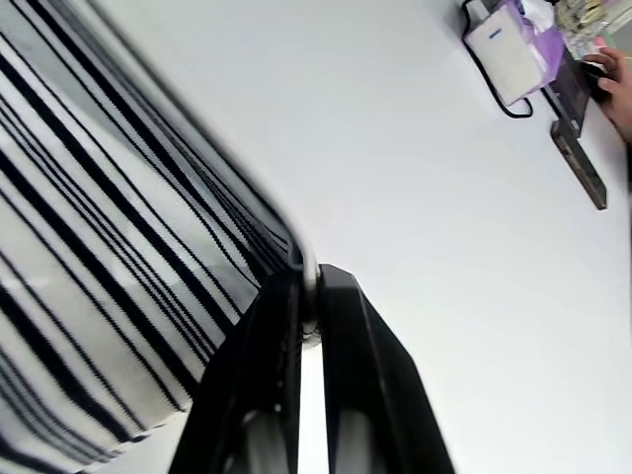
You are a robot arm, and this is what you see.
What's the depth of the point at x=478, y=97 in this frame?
34.2 cm

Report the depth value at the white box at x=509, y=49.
34.1 cm

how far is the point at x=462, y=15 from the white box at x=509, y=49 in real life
10.3 cm

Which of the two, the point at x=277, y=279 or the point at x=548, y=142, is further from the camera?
the point at x=548, y=142

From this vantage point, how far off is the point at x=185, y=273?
10.9 cm

